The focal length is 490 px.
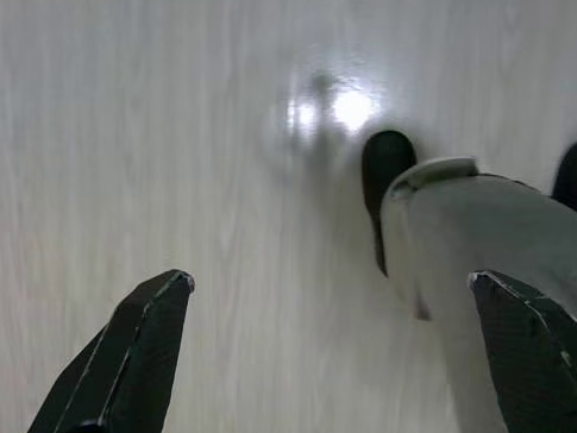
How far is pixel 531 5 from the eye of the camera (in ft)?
1.795

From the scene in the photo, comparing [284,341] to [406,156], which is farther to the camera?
[284,341]

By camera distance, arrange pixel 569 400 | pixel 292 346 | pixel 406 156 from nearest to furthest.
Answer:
pixel 569 400, pixel 406 156, pixel 292 346

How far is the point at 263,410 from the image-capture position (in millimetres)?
717

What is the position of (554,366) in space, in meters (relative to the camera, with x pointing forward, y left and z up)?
(0.078, -0.043, -0.024)

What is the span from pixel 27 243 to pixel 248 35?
16.18 inches

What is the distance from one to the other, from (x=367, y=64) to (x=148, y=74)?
0.271 meters

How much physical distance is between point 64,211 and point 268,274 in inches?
11.29

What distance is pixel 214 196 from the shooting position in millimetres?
639

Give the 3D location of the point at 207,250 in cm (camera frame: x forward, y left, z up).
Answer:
(65.6, 10.9, -4.6)

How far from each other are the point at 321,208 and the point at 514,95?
0.888 feet

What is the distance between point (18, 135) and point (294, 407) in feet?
1.755

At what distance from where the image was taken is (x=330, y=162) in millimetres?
615

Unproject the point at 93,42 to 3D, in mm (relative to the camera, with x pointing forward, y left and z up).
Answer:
(599, 241, 215)

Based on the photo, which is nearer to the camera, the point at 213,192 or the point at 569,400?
the point at 569,400

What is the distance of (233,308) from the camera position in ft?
2.204

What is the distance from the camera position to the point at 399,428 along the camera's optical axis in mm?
700

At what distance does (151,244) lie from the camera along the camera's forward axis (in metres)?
0.660

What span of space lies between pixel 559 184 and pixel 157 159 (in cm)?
49.8

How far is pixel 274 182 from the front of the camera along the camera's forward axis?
2.083 ft

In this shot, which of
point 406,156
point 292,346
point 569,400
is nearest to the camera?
point 569,400

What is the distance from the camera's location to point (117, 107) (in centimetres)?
61.8

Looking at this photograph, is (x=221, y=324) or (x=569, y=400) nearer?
(x=569, y=400)
